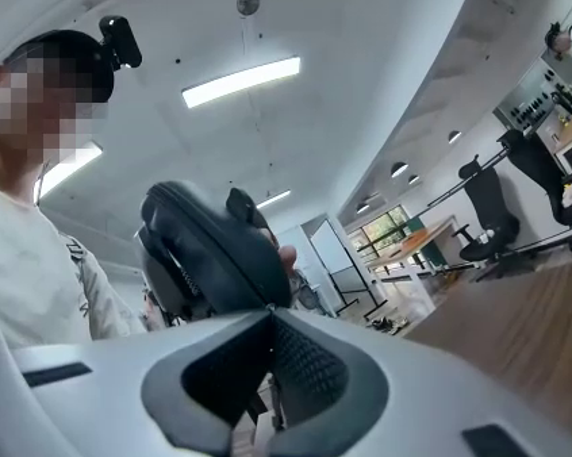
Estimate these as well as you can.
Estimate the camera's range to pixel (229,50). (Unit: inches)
73.9 inches
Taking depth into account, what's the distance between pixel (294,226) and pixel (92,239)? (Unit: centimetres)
497.0 centimetres
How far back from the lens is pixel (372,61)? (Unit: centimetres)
207.2 centimetres
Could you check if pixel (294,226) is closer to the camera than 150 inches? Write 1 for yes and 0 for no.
0
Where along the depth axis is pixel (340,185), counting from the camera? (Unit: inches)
187.7 inches
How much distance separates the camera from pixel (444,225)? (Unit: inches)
84.1 inches
